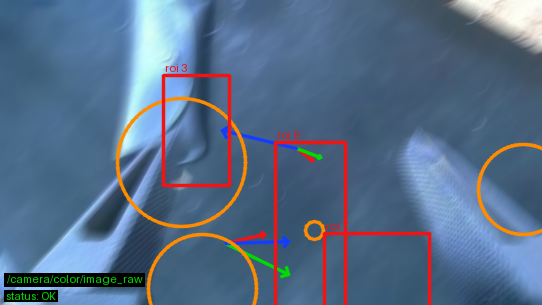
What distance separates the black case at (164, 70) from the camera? 270 mm
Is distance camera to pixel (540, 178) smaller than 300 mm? yes
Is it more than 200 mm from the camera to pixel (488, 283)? no
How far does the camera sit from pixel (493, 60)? 243 mm
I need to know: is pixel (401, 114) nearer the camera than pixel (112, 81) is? yes
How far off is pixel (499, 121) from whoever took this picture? 235 mm
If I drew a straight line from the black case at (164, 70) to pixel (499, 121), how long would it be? 276 mm
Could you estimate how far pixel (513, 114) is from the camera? 234 mm
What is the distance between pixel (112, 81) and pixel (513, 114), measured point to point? 362 mm
